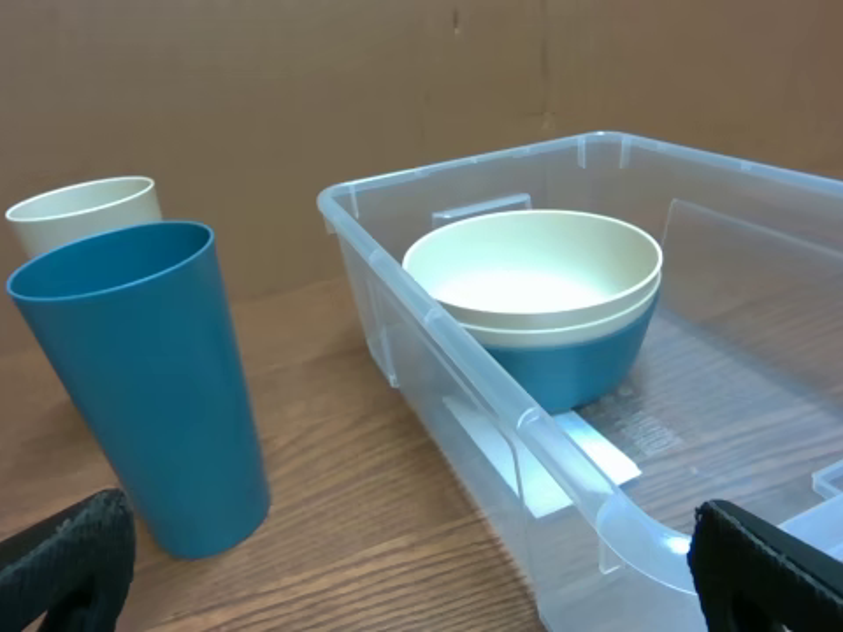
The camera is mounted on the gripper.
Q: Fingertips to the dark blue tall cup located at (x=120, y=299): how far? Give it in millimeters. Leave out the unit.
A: 184
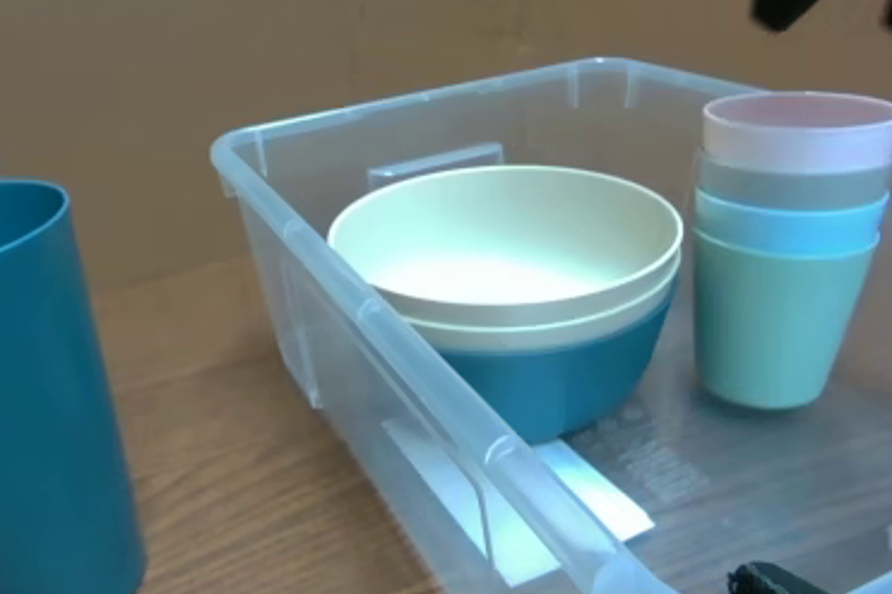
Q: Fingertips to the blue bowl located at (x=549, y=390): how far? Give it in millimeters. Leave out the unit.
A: 260
